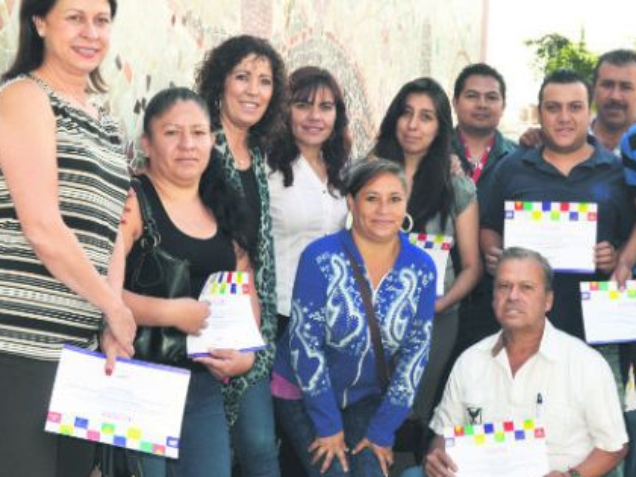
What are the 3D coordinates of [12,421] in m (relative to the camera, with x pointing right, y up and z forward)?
(-0.88, -0.53, 2.86)

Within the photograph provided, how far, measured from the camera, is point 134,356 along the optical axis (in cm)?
332

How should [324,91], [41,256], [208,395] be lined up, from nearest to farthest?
[41,256]
[208,395]
[324,91]

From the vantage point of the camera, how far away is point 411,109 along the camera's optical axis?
453cm

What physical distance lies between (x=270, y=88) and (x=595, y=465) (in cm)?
207

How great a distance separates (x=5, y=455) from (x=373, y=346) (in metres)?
1.59

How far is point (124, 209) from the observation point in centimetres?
327

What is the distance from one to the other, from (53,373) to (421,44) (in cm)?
852

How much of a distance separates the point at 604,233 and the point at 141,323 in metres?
2.17

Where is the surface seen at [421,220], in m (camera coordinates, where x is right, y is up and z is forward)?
(0.48, 0.08, 4.47)

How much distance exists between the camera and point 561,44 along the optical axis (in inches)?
1758

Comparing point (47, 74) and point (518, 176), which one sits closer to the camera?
point (47, 74)

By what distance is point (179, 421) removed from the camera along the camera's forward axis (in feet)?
10.1

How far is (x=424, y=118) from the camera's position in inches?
178

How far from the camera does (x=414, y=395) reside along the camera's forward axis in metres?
3.98

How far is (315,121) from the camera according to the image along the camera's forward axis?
4.33 meters

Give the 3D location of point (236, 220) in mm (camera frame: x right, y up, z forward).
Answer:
(-303, 67, 3674)

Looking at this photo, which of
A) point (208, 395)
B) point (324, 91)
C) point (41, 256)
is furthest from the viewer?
point (324, 91)

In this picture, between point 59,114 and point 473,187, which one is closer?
point 59,114

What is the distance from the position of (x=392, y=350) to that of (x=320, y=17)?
12.3ft

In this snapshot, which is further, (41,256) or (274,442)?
(274,442)

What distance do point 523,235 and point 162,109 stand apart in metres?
1.70

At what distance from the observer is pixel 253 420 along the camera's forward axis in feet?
12.5
